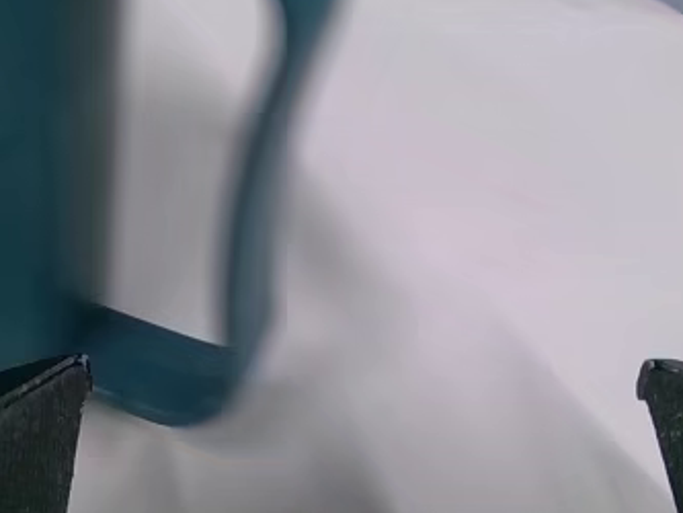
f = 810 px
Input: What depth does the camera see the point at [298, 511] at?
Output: 133 mm.
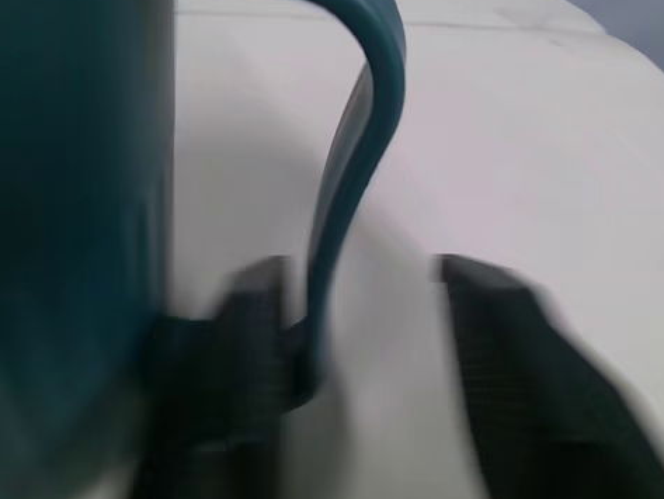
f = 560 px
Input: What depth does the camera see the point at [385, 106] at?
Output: 65 mm.
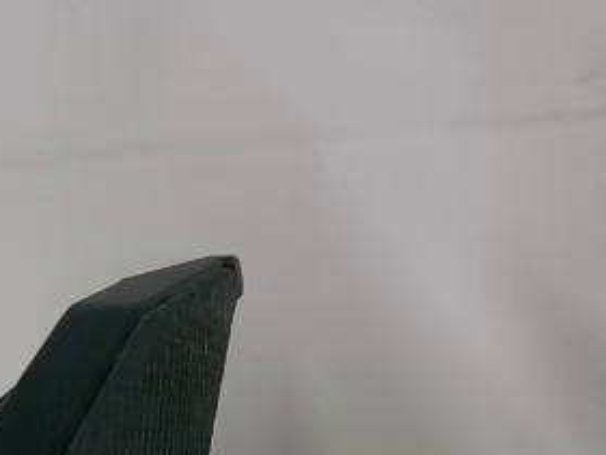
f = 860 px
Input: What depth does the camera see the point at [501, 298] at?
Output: 214 mm.
